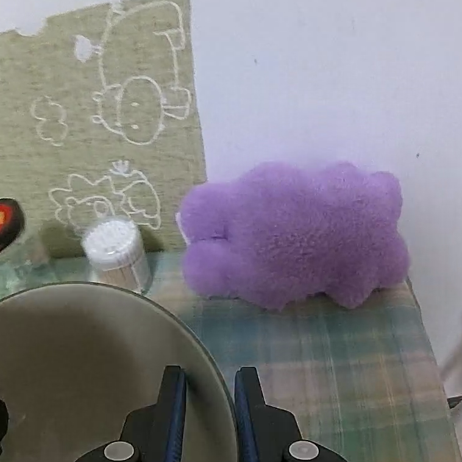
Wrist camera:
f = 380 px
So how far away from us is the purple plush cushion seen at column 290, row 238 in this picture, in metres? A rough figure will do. 0.31 metres
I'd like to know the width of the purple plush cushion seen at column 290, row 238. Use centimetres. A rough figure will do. 13 centimetres
